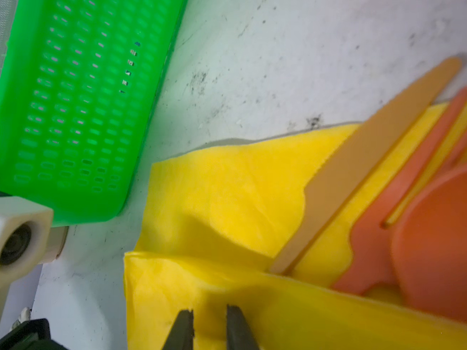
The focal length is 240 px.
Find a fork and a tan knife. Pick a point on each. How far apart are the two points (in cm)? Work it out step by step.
Fork: pixel (371, 271), depth ≈ 6.9 cm
Tan knife: pixel (335, 183), depth ≈ 8.2 cm
Gap across the image ≈ 2.4 cm
Depth gap = 8.2 - 6.9 = 1.3 cm
Total distance = √(gap across the image² + depth gap²) = √(2.4² + 1.3²) = 2.7 cm
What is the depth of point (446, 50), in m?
0.07
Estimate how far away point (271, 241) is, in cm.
9.6
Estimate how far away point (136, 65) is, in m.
0.18
